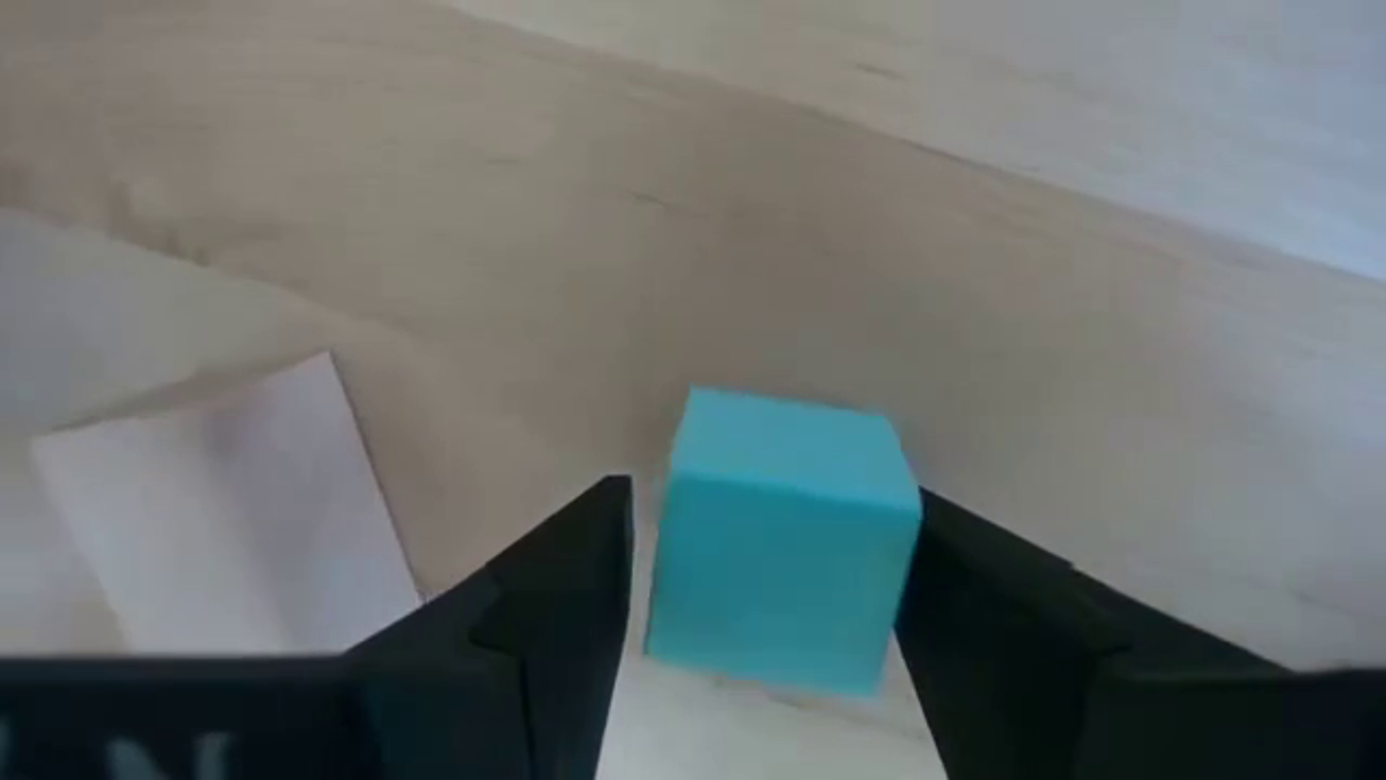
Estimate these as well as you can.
1. Any idea how wide the teal block at (776, 536) is (m)?
0.03 m
2. So how far is the pale tan block at (215, 510) from the teal block at (776, 536) (m)?
0.08 m
3. Could you estimate how far the pale tan block at (215, 510) is from the camera (m)?
0.10 m
4. How far does the camera sit from the teal block at (776, 536) (m)?
0.08 m
